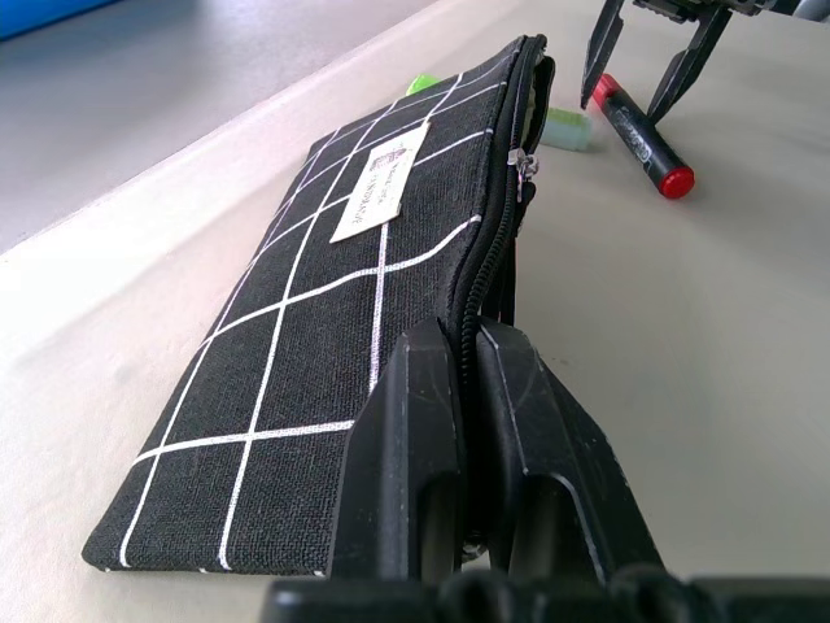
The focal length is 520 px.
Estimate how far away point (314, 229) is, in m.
0.176
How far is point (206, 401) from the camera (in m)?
0.150
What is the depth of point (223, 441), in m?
0.135
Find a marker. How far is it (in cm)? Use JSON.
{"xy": [669, 174], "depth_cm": 26.1}
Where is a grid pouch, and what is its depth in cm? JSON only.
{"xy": [228, 489], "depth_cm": 12.5}
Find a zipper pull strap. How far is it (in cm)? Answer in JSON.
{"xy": [525, 162], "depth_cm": 13.8}
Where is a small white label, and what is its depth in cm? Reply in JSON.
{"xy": [372, 207], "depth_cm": 16.0}
